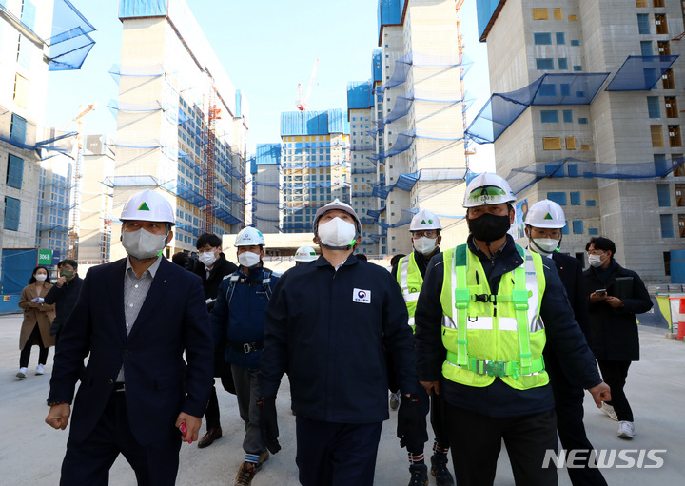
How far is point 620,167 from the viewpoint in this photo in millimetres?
26469

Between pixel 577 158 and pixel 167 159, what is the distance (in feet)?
148

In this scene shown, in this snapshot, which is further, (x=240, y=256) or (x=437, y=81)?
(x=437, y=81)

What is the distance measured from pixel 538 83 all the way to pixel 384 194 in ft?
96.4

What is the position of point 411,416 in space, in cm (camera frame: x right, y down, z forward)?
(38, 95, 211)

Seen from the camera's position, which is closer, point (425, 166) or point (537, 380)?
point (537, 380)

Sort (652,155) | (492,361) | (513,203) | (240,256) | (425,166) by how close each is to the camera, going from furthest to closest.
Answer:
1. (425,166)
2. (652,155)
3. (240,256)
4. (513,203)
5. (492,361)

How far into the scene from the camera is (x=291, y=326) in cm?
226

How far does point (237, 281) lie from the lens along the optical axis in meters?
3.74

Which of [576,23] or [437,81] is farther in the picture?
[437,81]

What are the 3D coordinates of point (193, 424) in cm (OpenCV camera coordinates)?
(-83, 101, 215)

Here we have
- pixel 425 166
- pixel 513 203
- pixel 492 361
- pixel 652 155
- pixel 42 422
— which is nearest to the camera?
pixel 492 361

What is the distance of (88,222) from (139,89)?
120ft

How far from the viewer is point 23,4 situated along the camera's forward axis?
26.7 meters

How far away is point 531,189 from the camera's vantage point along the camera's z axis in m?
31.1

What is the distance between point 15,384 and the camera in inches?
255

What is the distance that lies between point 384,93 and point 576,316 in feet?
206

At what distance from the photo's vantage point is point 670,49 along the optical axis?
95.8 ft

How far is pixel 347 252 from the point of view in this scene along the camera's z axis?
94.5 inches

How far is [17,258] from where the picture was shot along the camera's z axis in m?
23.1

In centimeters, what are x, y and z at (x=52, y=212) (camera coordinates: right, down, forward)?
(-5899, -620, 7862)

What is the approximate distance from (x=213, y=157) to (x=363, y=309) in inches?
2734

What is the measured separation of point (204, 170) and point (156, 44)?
66.6ft
